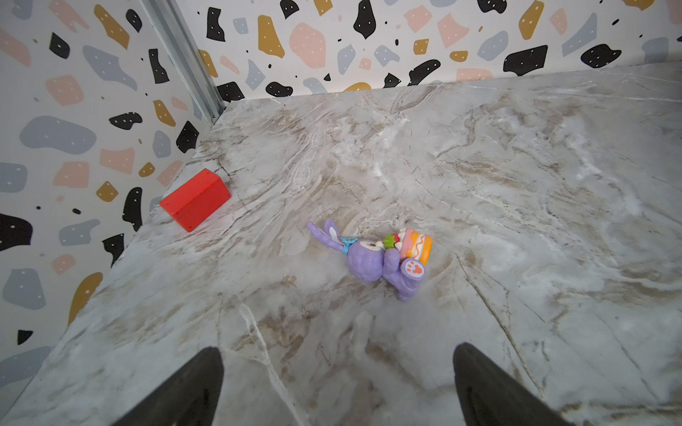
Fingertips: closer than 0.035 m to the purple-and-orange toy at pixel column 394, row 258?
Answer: no
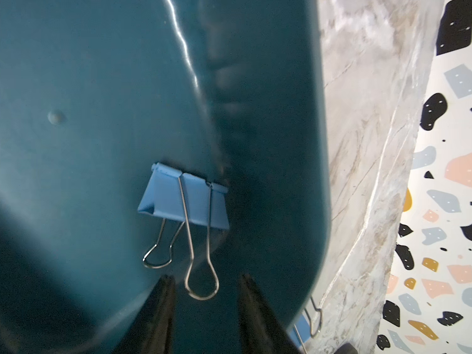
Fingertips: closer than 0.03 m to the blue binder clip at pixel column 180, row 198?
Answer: no
